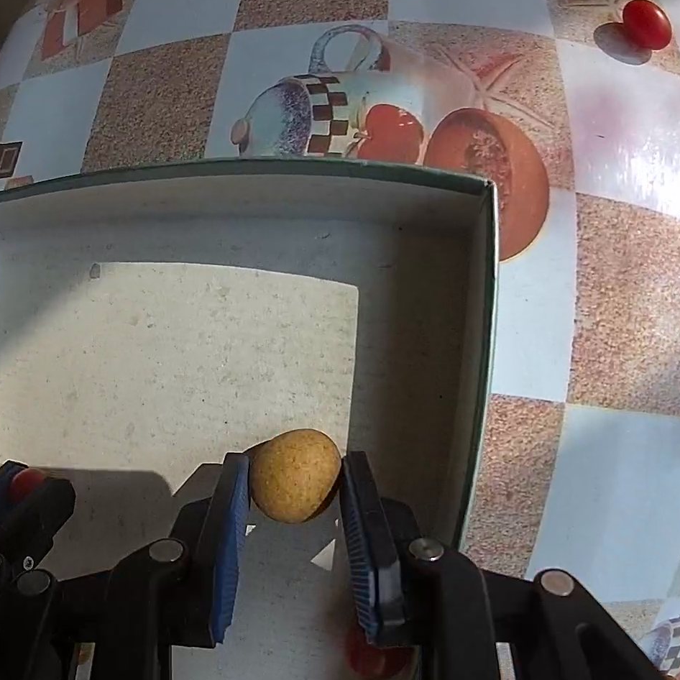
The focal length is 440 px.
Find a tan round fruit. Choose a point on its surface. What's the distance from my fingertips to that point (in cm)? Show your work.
Where the fingertips would meet: at (295, 477), depth: about 12.9 cm
Tan round fruit: at (295, 475), depth: about 11.5 cm
Ahead = object depth - fingertip depth = 11.5 - 12.9 = -1.4 cm
Right of the fingertips: about 0.0 cm
Down from the fingertips: about -0.5 cm
Straight-line distance = sqrt(ahead^2 + right^2 + down^2) = sqrt((-1.4)^2 + 0.0^2 + (-0.5)^2) = 1.5 cm
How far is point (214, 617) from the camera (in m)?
0.067
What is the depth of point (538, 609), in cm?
6.1
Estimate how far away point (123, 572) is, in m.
0.070
